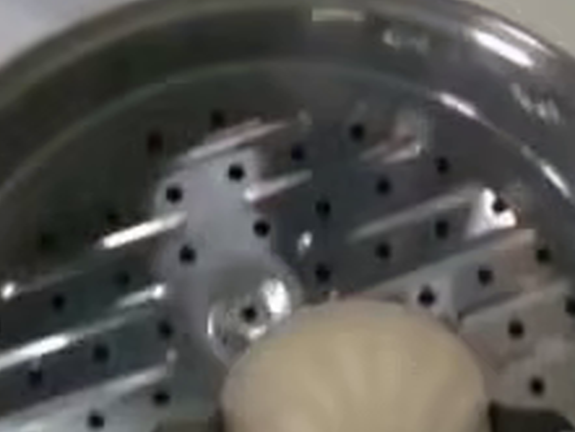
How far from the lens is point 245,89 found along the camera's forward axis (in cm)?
32.6

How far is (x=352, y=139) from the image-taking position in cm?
33.5

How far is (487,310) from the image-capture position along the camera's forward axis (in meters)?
0.324

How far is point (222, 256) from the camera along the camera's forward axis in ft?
1.075

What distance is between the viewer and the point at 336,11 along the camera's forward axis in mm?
288

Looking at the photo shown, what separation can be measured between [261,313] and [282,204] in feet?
0.140

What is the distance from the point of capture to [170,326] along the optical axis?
0.326 m

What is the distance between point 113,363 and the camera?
321 mm

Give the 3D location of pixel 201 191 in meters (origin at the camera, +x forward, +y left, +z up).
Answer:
(0.331, 0.032, 0.009)

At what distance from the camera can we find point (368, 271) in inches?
12.91

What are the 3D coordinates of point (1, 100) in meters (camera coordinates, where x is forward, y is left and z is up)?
(0.283, 0.092, 0.037)

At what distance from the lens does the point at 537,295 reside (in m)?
0.324

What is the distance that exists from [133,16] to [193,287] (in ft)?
0.333

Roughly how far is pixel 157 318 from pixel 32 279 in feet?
0.156

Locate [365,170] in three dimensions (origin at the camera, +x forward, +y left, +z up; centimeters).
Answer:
(33.3, -3.1, 1.8)

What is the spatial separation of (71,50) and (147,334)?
0.106 metres
